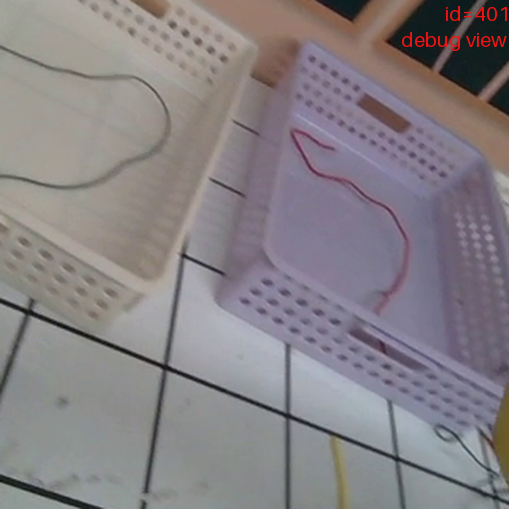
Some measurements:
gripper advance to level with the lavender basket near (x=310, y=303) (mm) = 291
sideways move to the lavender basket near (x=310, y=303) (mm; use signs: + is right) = 90
